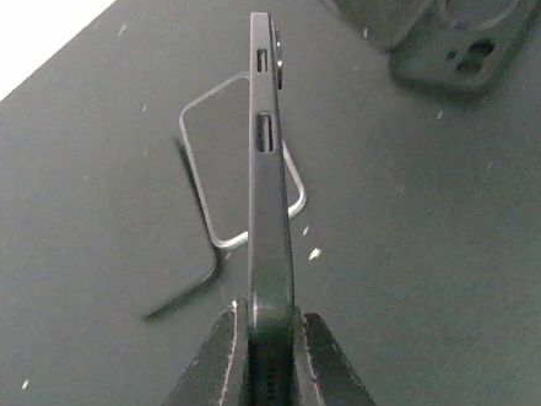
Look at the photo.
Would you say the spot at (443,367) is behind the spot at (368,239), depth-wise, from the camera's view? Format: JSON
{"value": false}
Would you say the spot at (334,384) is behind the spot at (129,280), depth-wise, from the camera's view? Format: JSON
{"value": false}
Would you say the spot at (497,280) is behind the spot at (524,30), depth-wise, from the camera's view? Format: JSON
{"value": false}
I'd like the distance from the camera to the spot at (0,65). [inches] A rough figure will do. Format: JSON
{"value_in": 22}
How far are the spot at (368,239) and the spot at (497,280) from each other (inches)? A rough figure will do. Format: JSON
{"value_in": 3}
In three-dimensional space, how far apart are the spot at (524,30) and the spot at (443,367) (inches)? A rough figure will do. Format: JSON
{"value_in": 9}
